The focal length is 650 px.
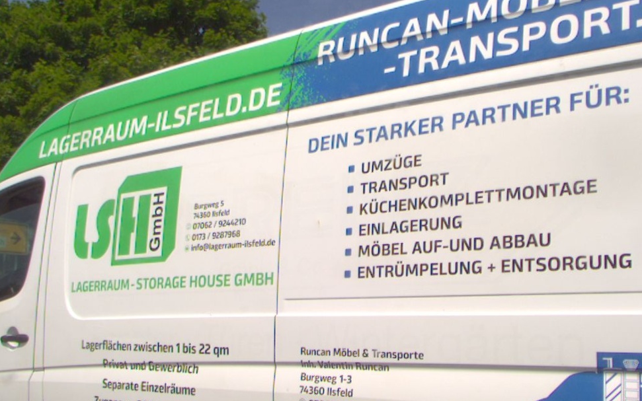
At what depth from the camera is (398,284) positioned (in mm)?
2363

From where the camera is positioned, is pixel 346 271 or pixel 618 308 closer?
pixel 618 308

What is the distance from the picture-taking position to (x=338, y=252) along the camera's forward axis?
99.1 inches

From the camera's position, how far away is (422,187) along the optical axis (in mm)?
2379

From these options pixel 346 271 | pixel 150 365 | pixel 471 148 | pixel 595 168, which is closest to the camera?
pixel 595 168

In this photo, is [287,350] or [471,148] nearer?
[471,148]

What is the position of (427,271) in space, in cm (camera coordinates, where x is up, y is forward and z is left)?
(-25, 231, -38)

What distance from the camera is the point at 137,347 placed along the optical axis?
2.97 meters

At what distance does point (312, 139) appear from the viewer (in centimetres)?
271

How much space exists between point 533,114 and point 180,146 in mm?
1644

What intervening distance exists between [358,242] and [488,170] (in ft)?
1.81

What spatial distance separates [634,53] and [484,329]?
3.18 feet

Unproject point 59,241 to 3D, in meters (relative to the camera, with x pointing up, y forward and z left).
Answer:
(-0.21, 3.34, 1.34)

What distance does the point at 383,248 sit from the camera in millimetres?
2412

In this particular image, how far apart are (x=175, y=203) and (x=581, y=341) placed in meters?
1.88

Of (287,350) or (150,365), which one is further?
(150,365)

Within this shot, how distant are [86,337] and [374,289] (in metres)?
1.61

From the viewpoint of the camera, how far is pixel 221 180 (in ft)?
9.60

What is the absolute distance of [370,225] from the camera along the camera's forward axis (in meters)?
2.48

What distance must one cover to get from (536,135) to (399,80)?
59 centimetres

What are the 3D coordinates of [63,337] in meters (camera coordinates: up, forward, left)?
(-0.68, 3.28, 1.32)

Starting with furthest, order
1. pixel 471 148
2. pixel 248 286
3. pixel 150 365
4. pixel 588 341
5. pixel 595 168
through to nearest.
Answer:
pixel 150 365 > pixel 248 286 > pixel 471 148 > pixel 595 168 > pixel 588 341

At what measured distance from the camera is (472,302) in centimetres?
220
